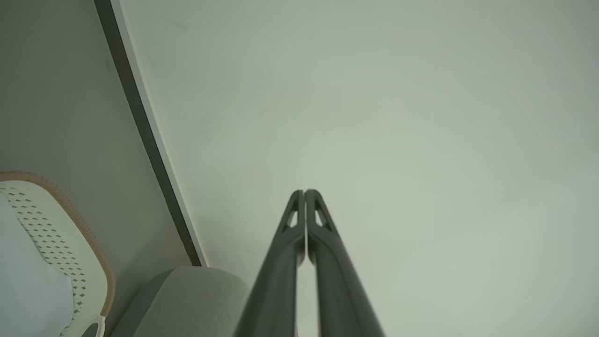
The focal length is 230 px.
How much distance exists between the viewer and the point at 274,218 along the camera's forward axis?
2.695ft

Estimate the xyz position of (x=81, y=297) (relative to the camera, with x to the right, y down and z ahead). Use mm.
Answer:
(-405, 220, 399)

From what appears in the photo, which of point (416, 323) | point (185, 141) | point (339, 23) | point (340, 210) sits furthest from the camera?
point (416, 323)

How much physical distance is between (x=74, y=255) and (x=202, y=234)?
1.684ft

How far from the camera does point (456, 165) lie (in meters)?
0.687

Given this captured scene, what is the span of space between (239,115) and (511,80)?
2.340 ft

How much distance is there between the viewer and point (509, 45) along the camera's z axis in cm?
51.9

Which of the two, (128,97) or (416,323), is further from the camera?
(416,323)

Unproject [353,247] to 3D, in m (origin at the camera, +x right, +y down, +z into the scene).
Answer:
(0.205, 0.267, 0.879)

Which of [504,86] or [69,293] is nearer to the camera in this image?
[69,293]

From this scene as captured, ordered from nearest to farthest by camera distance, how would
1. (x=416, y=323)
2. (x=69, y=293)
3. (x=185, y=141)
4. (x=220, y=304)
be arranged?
1. (x=69, y=293)
2. (x=220, y=304)
3. (x=185, y=141)
4. (x=416, y=323)

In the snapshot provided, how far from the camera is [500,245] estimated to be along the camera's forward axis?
834mm

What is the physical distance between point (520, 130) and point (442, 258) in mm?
525

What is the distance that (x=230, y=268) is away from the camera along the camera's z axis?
0.973 metres

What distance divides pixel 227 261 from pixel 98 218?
0.521m

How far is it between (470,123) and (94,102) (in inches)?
37.91

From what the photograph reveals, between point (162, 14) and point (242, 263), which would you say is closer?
point (162, 14)

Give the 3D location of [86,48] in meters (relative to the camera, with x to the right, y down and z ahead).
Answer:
(-0.487, -0.297, 0.493)

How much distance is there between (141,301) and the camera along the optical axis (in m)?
0.617

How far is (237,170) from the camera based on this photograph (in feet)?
2.387

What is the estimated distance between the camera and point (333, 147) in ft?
2.220

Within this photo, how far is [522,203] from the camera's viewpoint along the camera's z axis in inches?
29.04

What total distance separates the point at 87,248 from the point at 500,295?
1460mm
